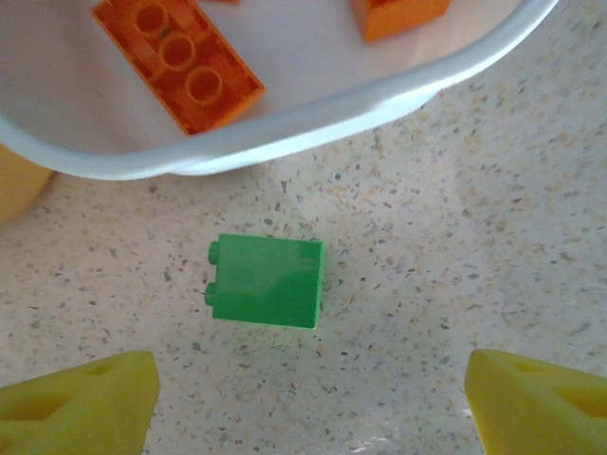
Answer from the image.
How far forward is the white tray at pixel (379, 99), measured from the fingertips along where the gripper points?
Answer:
2.2 centimeters
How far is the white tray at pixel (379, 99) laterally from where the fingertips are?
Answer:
1.6 centimeters to the right
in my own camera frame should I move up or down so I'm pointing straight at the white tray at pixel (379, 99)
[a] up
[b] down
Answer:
[a]
